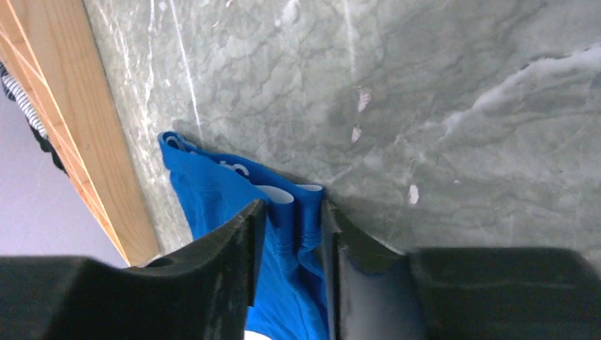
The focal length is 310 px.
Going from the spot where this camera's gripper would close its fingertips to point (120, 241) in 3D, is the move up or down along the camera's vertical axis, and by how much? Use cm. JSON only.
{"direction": "down", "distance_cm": 9.0}

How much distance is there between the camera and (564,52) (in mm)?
69

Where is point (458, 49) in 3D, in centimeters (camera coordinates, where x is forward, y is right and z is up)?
(8.4, 4.2, 3.3)

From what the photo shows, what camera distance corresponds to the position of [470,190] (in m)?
0.099

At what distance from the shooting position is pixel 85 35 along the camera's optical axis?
282 mm

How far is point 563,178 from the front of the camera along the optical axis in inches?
3.13

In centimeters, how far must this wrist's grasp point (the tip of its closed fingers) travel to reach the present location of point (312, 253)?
3.5

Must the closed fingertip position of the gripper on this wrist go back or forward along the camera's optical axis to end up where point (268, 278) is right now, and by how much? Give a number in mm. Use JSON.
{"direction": "forward", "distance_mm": 68}

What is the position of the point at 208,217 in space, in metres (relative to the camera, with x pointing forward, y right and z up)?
(0.228, -0.072, -0.037)

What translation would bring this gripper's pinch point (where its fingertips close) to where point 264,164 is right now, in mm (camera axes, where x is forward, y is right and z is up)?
(27, -18, 21)

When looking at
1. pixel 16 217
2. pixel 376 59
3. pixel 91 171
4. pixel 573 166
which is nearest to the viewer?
pixel 573 166

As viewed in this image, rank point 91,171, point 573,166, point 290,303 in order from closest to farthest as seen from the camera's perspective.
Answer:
point 573,166
point 290,303
point 91,171

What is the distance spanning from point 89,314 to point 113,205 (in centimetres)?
43.7

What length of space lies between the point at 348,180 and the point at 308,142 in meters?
0.026

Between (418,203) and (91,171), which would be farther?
(91,171)

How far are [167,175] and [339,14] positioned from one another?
265mm

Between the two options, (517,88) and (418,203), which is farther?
(418,203)

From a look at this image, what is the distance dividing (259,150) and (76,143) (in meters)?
0.270

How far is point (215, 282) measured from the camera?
2.95 inches

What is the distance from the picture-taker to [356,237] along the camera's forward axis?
9.6 centimetres

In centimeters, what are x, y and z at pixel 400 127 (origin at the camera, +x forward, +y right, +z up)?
(10.6, 3.3, 1.4)

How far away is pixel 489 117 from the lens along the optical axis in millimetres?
86

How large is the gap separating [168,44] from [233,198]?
10.7cm

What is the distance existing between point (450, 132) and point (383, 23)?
0.040m

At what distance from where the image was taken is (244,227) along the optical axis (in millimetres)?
112

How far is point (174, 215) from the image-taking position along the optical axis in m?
0.360
